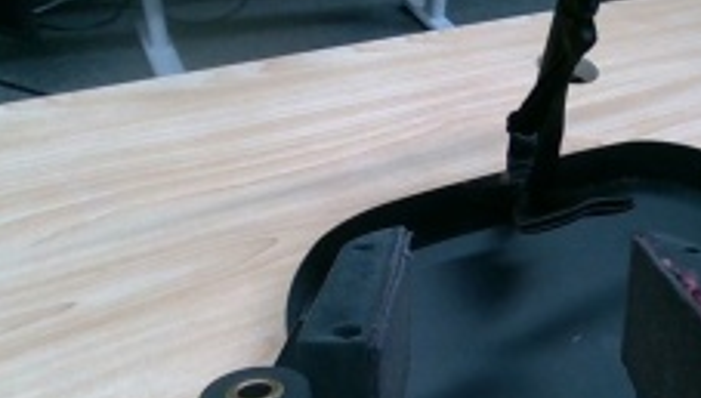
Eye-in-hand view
the surface at (x=298, y=106) camera distance - 18.0 inches.
line length the surface at (x=257, y=248) to the surface at (x=146, y=226) - 2.3 inches.
farther from viewpoint the surface at (x=257, y=248) vs the surface at (x=609, y=10) - The surface at (x=609, y=10).
lens-to-surface at (x=146, y=226) distance - 14.4 inches.
camera range to the surface at (x=115, y=32) - 71.9 inches.
distance from camera to the surface at (x=159, y=177) - 15.6 inches.
depth at the surface at (x=174, y=387) - 11.5 inches.
distance from the surface at (x=159, y=177) to the surface at (x=298, y=106) - 4.2 inches.
